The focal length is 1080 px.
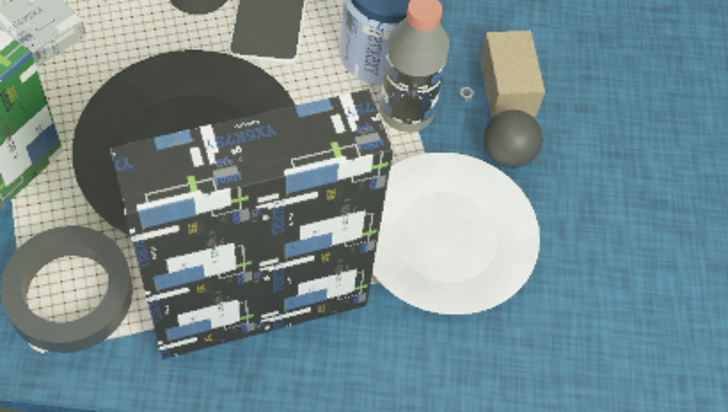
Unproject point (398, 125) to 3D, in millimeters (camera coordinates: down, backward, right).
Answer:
(-80, -1070, 34)

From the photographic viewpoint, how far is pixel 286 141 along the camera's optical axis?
2.454ft

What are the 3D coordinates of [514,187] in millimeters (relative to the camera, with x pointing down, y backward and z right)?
(-18, -1037, 143)

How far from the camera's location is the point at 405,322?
98.1 centimetres

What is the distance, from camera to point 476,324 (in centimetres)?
98.5

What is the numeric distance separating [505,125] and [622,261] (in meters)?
0.168

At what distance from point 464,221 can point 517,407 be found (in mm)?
182

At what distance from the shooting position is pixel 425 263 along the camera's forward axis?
3.295 ft

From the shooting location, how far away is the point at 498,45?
1086mm

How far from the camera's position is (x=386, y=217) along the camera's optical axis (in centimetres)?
101.9

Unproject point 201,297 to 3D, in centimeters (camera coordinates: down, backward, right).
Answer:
(7.3, -85.9, -13.0)

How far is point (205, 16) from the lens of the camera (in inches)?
44.57

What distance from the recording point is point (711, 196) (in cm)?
106.8

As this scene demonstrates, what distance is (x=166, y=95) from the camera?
3.523ft
